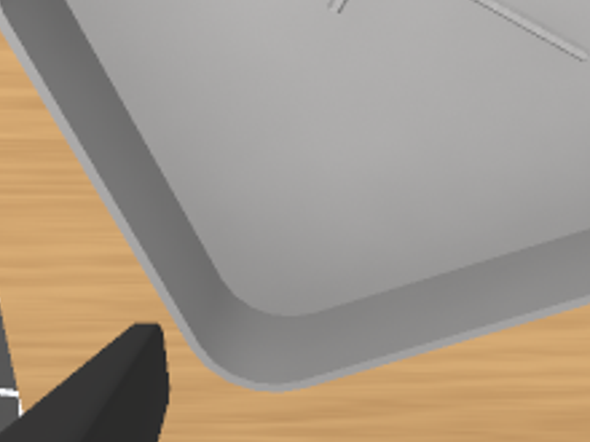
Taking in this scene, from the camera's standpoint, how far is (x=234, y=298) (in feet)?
0.87

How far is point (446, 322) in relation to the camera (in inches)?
9.39

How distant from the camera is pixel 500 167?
0.782 ft

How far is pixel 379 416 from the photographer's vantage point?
0.938 feet

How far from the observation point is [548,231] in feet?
0.81

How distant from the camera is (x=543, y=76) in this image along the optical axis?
22.5 centimetres

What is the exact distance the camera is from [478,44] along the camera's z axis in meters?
0.22
